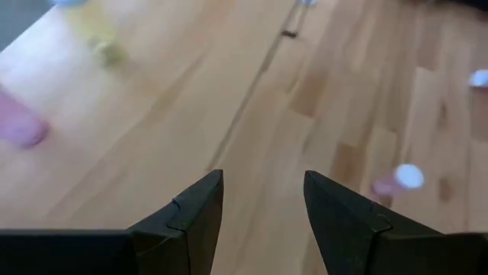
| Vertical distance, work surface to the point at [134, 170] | 0 centimetres. |
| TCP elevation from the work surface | 5 centimetres. |
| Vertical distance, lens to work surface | 16 centimetres. |
